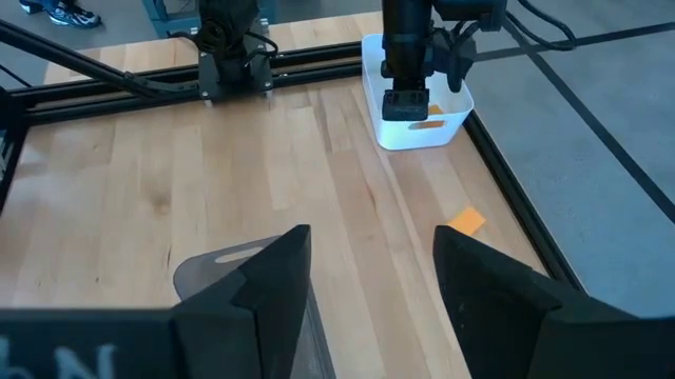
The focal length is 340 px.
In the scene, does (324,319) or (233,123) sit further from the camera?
(233,123)

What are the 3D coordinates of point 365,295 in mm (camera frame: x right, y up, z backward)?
(39, -134, -432)

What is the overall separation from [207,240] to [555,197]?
150.7 centimetres

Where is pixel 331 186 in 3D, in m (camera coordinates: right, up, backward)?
(-0.005, 0.004, -0.518)

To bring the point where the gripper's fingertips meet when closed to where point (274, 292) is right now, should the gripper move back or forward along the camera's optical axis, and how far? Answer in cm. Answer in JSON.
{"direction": "back", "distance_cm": 3.7}

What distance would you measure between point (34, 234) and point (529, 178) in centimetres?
166.4

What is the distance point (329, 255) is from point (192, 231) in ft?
0.638

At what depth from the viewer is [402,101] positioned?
44.4 centimetres

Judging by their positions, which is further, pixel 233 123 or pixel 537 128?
pixel 537 128

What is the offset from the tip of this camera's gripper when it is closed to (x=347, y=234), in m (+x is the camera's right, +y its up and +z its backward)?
(0.007, -0.044, -0.368)

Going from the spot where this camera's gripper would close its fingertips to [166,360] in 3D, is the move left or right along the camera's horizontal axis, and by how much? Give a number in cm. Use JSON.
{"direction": "left", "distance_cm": 2.9}

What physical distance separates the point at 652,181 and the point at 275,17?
6.766 feet

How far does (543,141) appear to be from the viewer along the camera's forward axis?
1.634 m

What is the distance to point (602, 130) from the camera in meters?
1.681

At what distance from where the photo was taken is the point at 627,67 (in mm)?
1960

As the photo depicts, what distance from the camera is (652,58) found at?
6.597 ft

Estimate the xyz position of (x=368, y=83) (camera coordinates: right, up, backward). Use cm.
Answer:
(5.5, 17.2, -55.4)

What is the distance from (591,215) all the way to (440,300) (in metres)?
1.370

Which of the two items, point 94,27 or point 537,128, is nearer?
point 537,128

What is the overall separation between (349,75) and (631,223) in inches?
57.92

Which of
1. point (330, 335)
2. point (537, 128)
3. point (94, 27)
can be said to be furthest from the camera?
point (94, 27)

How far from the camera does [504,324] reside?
0.068 m

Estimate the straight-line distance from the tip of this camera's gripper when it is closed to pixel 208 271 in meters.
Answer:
0.331

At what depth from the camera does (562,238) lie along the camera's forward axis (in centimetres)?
136.0

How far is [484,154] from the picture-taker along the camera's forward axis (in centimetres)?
54.8

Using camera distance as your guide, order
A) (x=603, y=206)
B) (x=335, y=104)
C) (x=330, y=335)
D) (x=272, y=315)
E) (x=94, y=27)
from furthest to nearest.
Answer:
1. (x=94, y=27)
2. (x=603, y=206)
3. (x=335, y=104)
4. (x=330, y=335)
5. (x=272, y=315)

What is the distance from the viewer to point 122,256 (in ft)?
1.488
